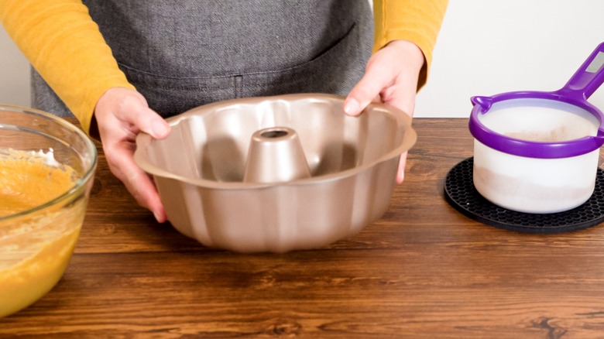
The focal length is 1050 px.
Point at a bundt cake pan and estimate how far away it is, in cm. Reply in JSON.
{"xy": [276, 170], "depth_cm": 97.2}
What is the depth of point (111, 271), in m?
0.971
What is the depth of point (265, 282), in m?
0.955
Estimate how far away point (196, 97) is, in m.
1.307
